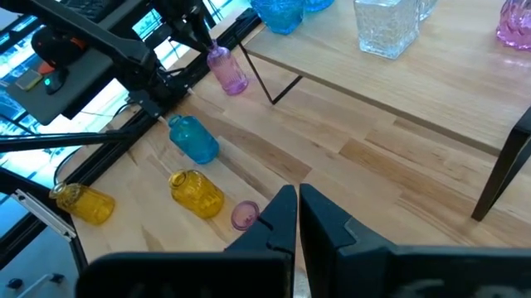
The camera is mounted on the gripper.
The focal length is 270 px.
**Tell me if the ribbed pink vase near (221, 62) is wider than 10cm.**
no

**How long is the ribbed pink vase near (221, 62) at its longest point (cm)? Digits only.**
12.0

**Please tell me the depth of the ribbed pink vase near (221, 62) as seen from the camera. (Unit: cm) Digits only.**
57.2

